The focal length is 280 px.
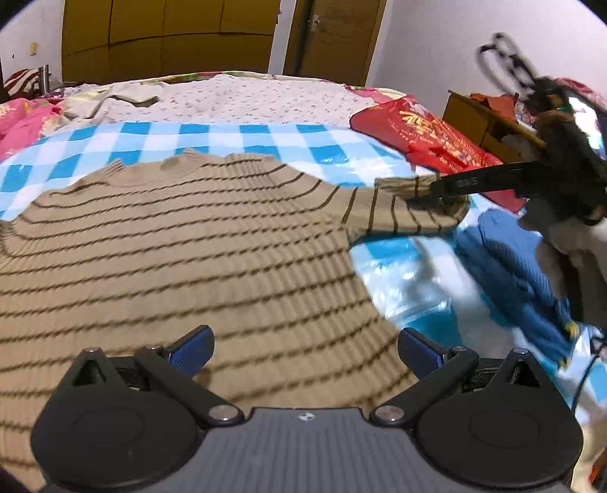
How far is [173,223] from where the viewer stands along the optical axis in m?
0.259

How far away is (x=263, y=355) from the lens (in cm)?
18.7

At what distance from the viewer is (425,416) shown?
0.055 m

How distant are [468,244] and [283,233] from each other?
0.239 m

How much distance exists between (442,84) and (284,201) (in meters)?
2.206

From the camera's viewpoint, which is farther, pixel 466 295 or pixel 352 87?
pixel 352 87

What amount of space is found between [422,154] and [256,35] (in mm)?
1880

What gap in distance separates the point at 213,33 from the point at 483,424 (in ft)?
7.470

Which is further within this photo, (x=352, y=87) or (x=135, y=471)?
(x=352, y=87)

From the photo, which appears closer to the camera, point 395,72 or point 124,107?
point 124,107

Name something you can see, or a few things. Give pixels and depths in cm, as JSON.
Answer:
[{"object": "blue garment", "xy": [512, 266], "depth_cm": 28.8}, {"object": "blue-and-white checked sheet", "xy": [235, 140], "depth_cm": 44.6}, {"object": "tan knit sweater", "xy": [182, 243], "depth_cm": 24.7}]

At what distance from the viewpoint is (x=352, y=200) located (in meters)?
0.357

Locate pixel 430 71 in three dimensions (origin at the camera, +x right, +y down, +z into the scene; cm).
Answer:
(102.9, -156.5, 177.6)

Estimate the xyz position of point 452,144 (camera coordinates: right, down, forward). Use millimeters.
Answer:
(374, -298, 610)

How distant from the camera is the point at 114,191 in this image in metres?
0.284

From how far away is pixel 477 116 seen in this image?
1.117 metres

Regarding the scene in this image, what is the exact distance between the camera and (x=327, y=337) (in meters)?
0.215

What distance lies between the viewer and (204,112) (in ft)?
1.775
